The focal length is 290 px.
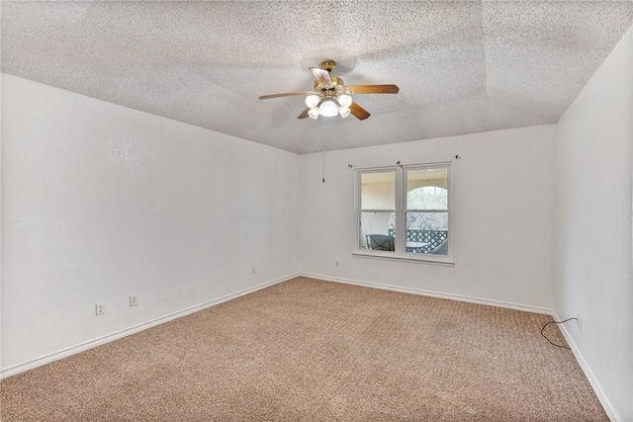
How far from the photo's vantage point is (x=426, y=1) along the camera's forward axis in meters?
1.80

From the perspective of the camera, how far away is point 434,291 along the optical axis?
4.34 metres

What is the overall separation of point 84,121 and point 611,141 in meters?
4.19

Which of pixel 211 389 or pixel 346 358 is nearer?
pixel 211 389

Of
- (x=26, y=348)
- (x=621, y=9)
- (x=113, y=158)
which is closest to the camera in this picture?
(x=621, y=9)

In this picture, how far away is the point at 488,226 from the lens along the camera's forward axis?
3.98 m

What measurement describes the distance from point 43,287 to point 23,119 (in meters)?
1.40

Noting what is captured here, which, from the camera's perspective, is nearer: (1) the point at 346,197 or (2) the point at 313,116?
(2) the point at 313,116

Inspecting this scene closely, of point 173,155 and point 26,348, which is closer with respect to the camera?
point 26,348

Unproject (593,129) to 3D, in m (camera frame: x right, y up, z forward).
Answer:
(2.11, 0.62, 2.21)

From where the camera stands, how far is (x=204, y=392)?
2074 mm

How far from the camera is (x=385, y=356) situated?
2.60m

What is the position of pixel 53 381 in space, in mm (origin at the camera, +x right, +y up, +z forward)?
(-2000, -1303, 2207)

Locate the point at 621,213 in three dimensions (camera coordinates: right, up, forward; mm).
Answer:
(1846, -18, 1753)

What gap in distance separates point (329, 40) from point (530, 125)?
296 cm

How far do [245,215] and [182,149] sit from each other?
1.34 metres

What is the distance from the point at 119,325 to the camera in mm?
2957

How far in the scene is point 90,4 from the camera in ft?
6.01

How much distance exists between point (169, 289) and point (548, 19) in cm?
414

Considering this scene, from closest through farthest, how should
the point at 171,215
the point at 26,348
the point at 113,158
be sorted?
the point at 26,348 → the point at 113,158 → the point at 171,215

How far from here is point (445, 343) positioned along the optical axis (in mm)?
2844

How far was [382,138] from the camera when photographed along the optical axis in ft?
15.0

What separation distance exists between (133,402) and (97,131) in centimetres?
239
